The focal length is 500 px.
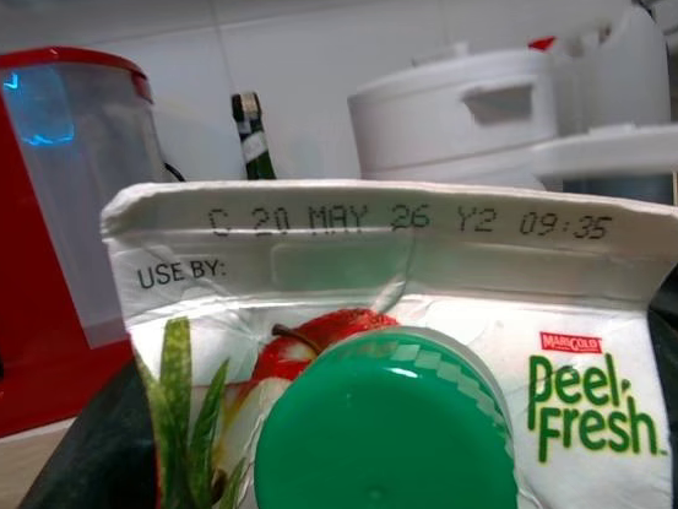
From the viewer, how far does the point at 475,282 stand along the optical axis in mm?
70

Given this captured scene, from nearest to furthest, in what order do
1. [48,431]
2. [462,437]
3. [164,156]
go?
[462,437] < [48,431] < [164,156]

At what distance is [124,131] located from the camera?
42.1cm

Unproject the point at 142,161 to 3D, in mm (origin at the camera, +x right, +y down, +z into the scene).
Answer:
(-172, -82, 440)

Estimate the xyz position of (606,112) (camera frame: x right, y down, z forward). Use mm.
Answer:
(268, -143, 486)

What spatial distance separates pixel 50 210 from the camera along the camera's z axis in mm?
374

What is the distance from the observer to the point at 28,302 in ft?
1.24

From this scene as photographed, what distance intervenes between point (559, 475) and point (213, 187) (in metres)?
0.06

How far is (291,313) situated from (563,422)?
39mm

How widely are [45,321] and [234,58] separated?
1.155 feet

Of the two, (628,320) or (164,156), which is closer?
(628,320)

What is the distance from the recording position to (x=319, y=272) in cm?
6.8

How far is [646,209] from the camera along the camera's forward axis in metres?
0.06

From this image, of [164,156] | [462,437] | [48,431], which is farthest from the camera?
[164,156]

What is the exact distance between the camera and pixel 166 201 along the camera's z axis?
6.2 cm

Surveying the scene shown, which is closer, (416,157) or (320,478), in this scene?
(320,478)

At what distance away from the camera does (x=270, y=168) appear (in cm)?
53.5

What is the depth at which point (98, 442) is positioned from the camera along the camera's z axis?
6.2cm

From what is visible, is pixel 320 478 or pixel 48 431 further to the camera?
pixel 48 431

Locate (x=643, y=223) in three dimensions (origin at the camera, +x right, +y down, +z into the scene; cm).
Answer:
(3.9, -0.4, 6.3)
